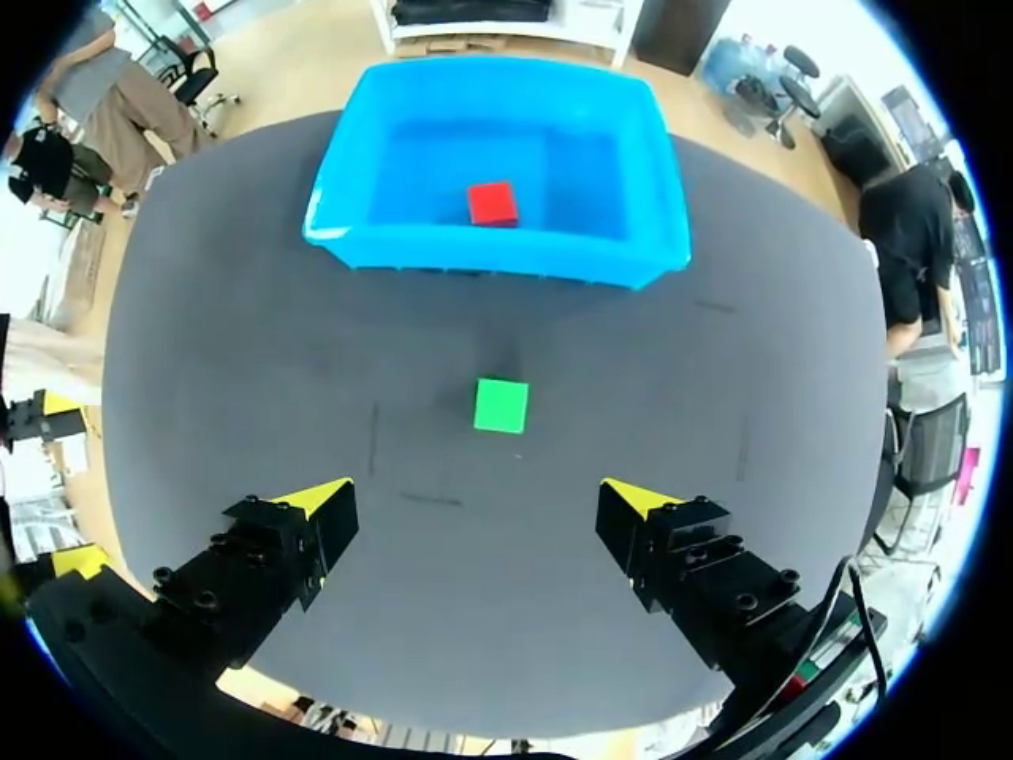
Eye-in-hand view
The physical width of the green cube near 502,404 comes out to 3.2 cm.
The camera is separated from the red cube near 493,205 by 20.1 cm.
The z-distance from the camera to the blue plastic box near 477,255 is 19.7 cm.
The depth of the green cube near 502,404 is 19.8 cm.
